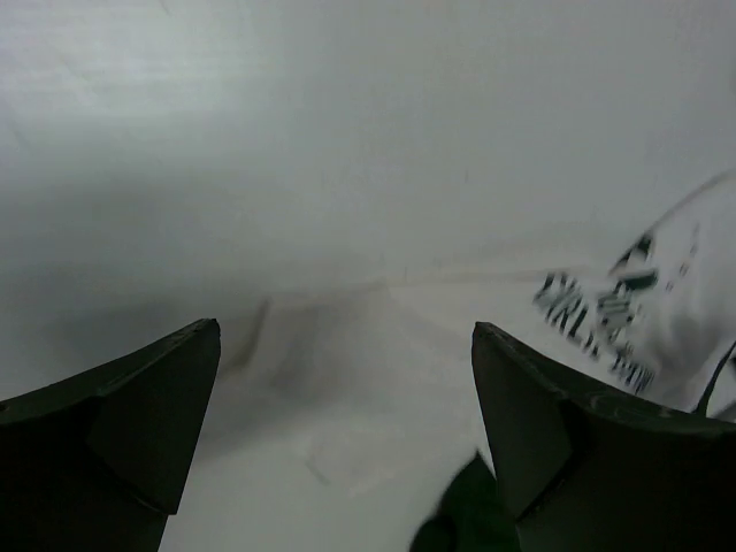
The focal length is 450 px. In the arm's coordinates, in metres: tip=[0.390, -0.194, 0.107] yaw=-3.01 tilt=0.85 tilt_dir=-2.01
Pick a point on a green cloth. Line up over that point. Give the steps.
Green cloth: pixel (472, 522)
Going straight down, the gripper lands at: (263, 288)
Gap right in the picture ≈ 0.161 m
Gap up in the picture ≈ -0.205 m
Picture right, in the arm's axes = (cos(yaw), sin(yaw)) = (cos(-3.01), sin(-3.01)) = (-0.991, -0.131)
Picture up, in the arm's axes = (-sin(yaw), cos(yaw)) = (0.131, -0.991)
Move = gap right · picture right + gap up · picture up = 0.161 · (-0.991, -0.131) + (-0.205) · (0.131, -0.991) = (-0.186, 0.182) m
New position = tip + move = (0.390, -0.194) + (-0.186, 0.182) = (0.204, -0.012) m
Length of the move = √((-0.186)² + 0.182²) = 0.260 m
Lined up already (within 0.02 m)? 0.260 ≥ 0.02, so no
